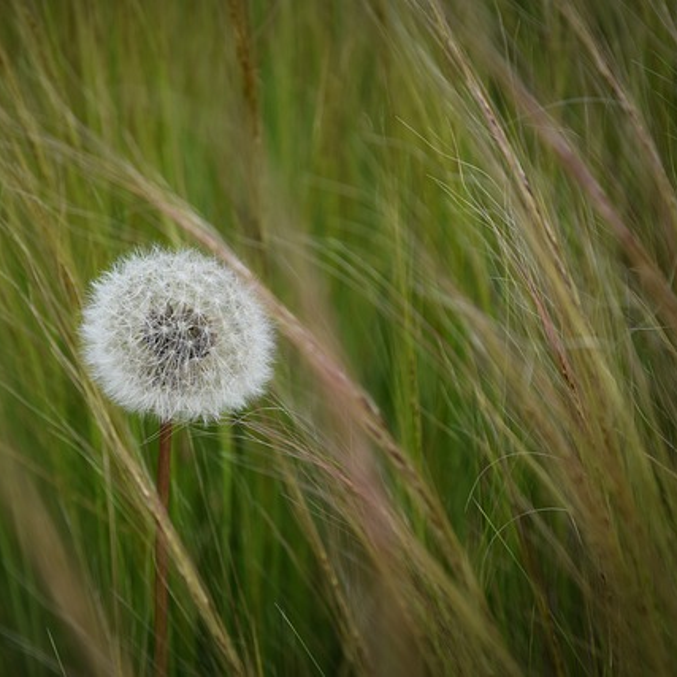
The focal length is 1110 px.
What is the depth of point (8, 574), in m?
0.278
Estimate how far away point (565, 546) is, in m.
0.271
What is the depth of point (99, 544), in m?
0.290
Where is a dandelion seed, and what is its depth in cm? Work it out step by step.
Location: (176, 336)
Endpoints: (89, 303), (270, 373)
Span in pixels = √((270 − 89)² + (373 − 303)²) = 194 px
True span ≈ 4.4 cm
Distance = focal length × true span / span in pixels = 1110 × 4.4 / 194 = 25.2 cm
